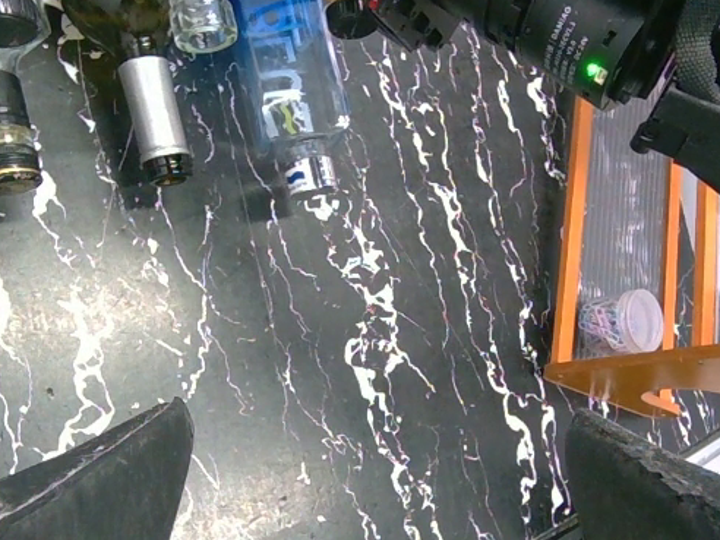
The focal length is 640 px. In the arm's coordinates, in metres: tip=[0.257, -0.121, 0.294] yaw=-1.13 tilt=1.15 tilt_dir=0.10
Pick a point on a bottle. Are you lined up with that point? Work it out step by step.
Bottle: at (287, 60)
Going straight down, the gripper lands at: (93, 420)
Gap right in the image: about 0.089 m
Gap up in the image: about 0.233 m
Image right, in the arm's axes = (cos(yaw), sin(yaw)) = (cos(-1.13), sin(-1.13)) = (0.427, -0.904)
Image up, in the arm's axes = (-sin(yaw), cos(yaw)) = (0.904, 0.427)
Move = gap right * image right + gap up * image up = 0.089 * (0.427, -0.904) + 0.233 * (0.904, 0.427) = (0.249, 0.019) m
New position = tip + move = (0.257, -0.121) + (0.249, 0.019) = (0.506, -0.102) m
Length of the move = sqrt(0.249^2 + 0.019^2) = 0.250 m
Lined up (within 0.02 m)? 0.250 >= 0.02, so no
